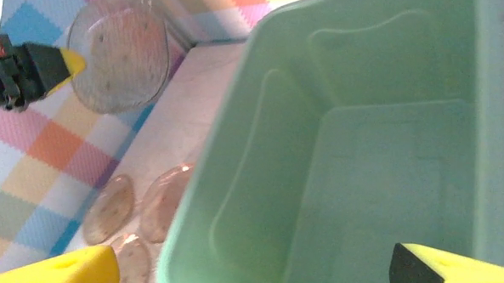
Quick one: lateral offset from the jaws to the mint-green plastic bin @ (x=358, y=139)? Measure in meters.
right by 0.153
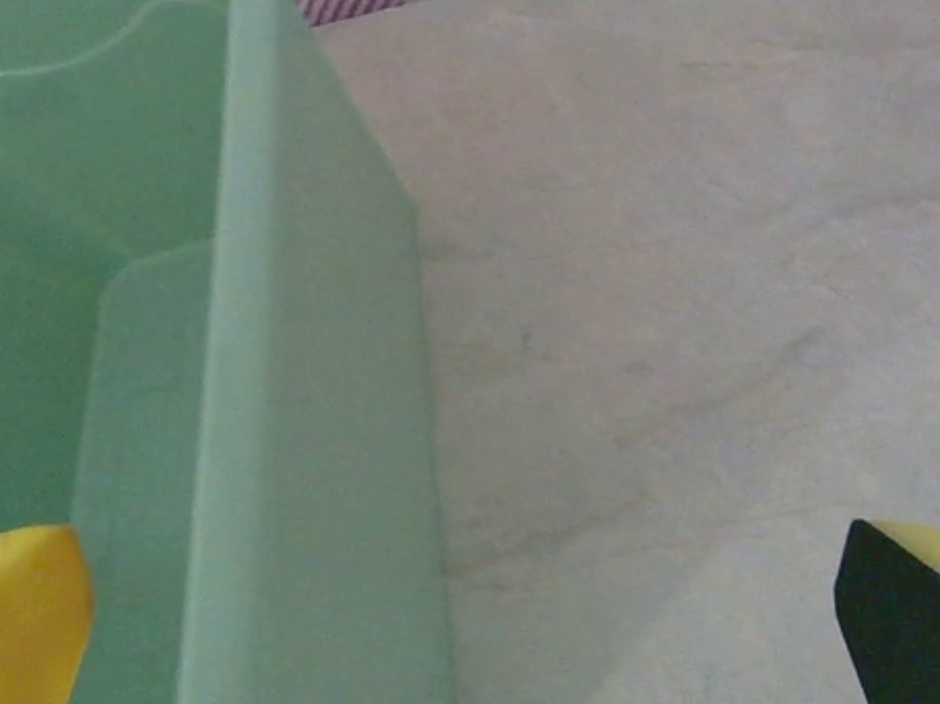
Quick one: lateral offset from the jaws to the plastic bin @ (x=110, y=269)? Measure in meters.
left by 0.205
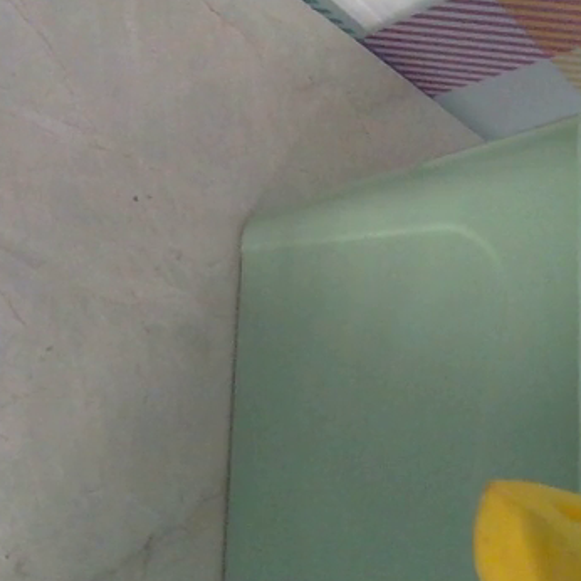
Quick one: lateral offset from the jaws to the mint-green plastic bin @ (x=457, y=321)? Measure in meters.
right by 0.090
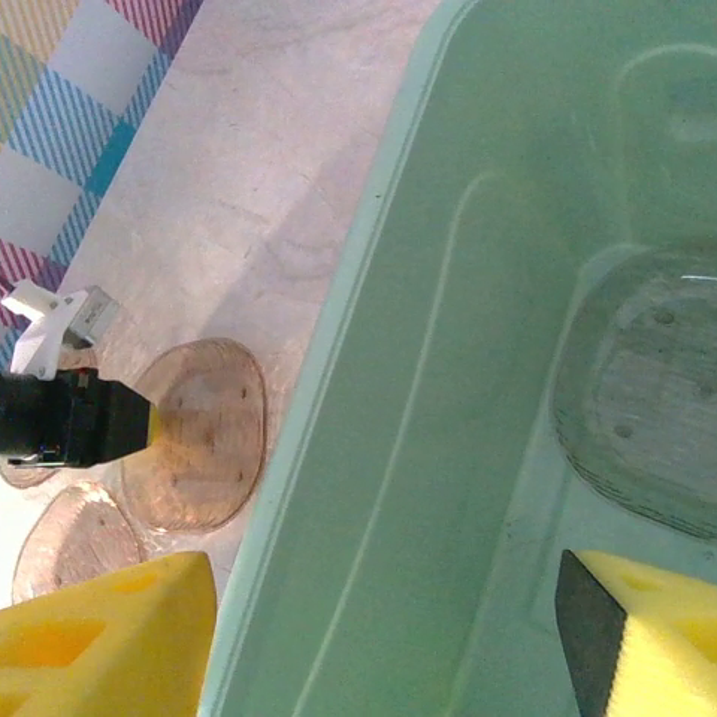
Quick one: lateral offset from the jaws to the mint-green plastic bin @ (x=568, y=135)? Measure in meters.
right by 0.081
